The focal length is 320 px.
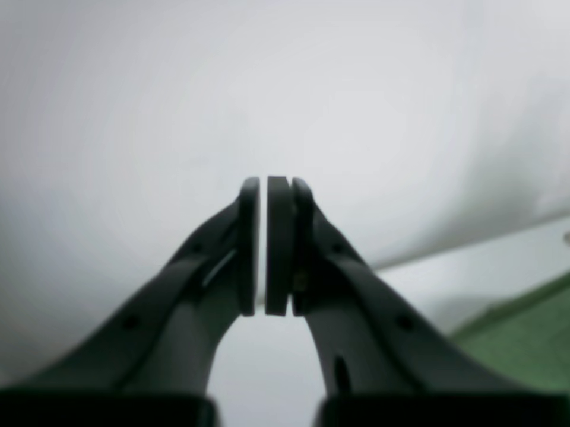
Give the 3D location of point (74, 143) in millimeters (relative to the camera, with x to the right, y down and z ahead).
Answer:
(-305, -102, 454)

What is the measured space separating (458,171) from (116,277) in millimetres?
701

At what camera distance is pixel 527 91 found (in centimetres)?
62.3

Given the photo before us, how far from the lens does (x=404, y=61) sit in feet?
1.747

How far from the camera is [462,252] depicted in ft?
2.425

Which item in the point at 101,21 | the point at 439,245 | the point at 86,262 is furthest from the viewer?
the point at 439,245

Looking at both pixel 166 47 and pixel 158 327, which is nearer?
pixel 158 327

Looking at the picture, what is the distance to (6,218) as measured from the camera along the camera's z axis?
47.9 centimetres

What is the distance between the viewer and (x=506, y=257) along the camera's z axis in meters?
0.717

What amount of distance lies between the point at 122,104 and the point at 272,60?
22.4 centimetres

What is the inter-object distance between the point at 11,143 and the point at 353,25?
51.7 centimetres

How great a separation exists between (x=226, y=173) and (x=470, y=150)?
0.485m

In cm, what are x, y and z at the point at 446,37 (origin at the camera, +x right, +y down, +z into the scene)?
(26.0, -28.4, 53.1)

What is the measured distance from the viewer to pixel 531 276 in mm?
668

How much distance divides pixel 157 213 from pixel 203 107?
194 mm

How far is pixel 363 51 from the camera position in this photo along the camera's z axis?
19.94 inches

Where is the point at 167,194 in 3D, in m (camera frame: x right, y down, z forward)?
(-0.195, -0.032, 0.529)

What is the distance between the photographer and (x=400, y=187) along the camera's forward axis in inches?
25.86

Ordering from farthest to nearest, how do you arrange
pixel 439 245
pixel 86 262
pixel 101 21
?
pixel 439 245 > pixel 86 262 > pixel 101 21

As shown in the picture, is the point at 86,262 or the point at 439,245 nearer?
the point at 86,262

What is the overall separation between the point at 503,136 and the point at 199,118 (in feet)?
1.942

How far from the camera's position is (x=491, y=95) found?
0.606 m
